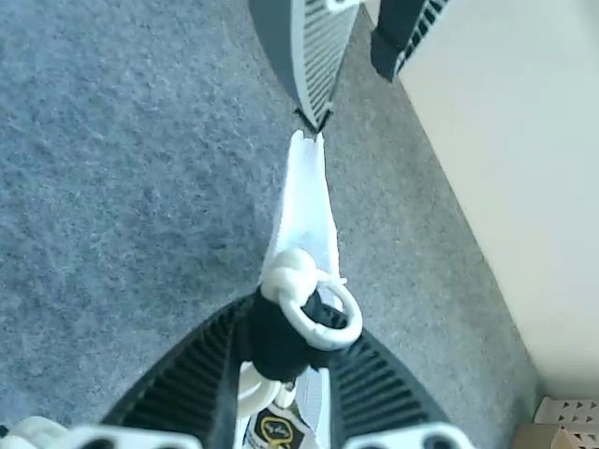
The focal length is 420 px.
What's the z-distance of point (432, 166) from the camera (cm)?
55 centimetres

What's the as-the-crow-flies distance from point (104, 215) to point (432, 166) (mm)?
406 millimetres

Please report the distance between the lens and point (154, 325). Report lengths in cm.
27 centimetres

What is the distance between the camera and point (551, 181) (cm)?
49 centimetres

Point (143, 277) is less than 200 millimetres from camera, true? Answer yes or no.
no

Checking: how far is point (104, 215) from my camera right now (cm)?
27 centimetres

